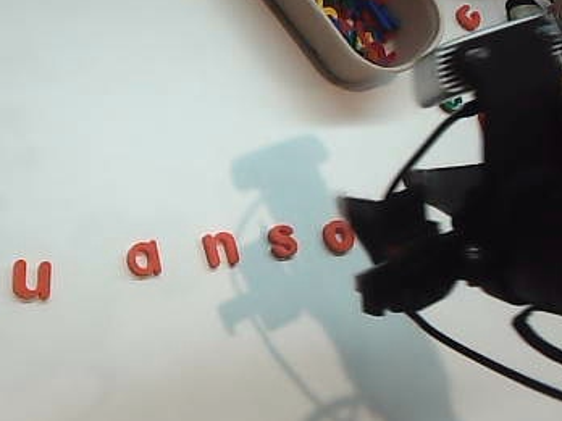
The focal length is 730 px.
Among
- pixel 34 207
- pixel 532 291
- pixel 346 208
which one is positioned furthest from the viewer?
pixel 34 207

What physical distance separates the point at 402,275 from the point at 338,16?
13.45 inches

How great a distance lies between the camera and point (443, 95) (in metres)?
0.333

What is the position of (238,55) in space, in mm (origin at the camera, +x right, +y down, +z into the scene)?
(-33, -120, 570)

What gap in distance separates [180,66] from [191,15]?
0.161ft

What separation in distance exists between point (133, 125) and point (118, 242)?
0.290 ft

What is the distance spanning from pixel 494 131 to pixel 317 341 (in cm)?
22.7

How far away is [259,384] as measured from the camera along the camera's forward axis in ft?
1.575

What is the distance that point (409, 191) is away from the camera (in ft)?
1.151

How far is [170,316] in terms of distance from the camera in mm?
469

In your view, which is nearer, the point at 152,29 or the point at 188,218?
the point at 188,218

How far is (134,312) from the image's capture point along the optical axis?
0.460 metres

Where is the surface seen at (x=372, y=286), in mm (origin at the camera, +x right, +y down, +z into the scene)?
(40, 33, 326)

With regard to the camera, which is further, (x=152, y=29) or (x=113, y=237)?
(x=152, y=29)

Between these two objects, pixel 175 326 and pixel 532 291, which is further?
pixel 175 326

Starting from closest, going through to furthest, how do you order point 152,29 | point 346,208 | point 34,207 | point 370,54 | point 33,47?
point 346,208, point 34,207, point 33,47, point 152,29, point 370,54

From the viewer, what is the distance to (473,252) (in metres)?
0.348

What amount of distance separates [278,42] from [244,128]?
8.9cm

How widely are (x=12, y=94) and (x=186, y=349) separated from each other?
203 mm

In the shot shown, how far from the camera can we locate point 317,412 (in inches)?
19.38

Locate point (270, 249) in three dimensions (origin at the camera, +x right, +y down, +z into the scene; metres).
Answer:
(-0.007, 0.028, 0.521)

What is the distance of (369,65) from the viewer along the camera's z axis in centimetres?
56.2

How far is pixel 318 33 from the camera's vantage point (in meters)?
0.576
